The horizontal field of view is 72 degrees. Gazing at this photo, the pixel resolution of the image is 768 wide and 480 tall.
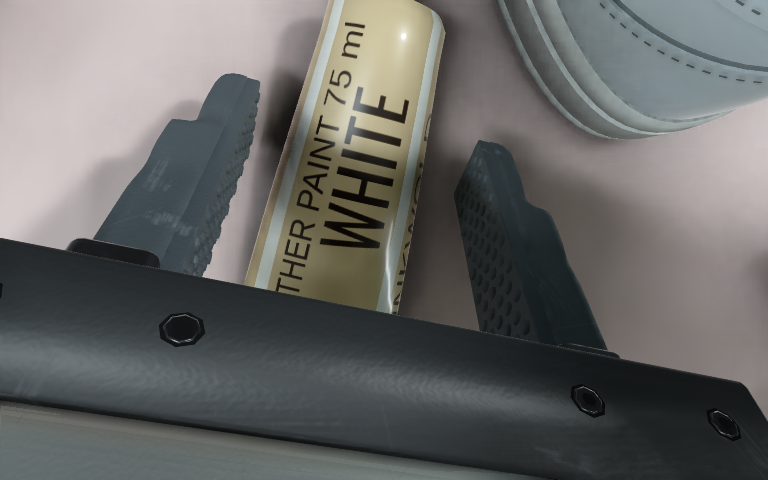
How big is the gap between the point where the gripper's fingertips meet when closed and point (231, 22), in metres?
0.06

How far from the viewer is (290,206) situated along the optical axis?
14.7 centimetres

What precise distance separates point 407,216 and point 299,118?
41 mm

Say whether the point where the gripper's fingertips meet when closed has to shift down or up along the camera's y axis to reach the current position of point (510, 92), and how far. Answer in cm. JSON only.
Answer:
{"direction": "up", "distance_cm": 2.1}

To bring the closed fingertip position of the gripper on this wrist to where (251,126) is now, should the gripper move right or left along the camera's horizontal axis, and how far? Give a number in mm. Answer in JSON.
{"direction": "left", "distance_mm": 28}

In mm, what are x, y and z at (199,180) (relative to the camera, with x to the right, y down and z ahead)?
(-35, -11, 100)

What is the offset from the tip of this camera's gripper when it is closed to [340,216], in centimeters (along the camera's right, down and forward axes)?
(-0.6, 2.1, -0.4)

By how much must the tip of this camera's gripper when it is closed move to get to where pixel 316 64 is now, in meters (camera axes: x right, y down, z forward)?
(-0.013, -0.019, -0.008)

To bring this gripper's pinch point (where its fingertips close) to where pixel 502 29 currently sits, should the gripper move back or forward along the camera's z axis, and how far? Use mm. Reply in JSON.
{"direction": "forward", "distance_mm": 26}

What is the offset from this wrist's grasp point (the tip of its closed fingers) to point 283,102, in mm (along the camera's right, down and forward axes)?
(-26, -15, 14)

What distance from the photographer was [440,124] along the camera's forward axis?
173 millimetres

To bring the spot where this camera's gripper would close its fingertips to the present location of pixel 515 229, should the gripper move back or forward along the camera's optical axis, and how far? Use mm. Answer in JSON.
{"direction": "back", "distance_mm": 31}

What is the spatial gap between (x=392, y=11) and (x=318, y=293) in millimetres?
80

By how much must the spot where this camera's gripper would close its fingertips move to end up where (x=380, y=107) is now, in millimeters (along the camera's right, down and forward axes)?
(5, -7, -11)

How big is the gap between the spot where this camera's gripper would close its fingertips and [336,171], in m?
0.01

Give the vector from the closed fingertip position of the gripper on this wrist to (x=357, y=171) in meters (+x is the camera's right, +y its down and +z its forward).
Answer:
(-0.002, 0.010, -0.008)

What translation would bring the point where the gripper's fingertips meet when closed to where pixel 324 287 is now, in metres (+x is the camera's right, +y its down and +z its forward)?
(-0.012, 0.042, 0.005)

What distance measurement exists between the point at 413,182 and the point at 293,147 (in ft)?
0.11

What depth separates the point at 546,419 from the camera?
0.06 m

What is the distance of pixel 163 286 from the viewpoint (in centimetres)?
6.2
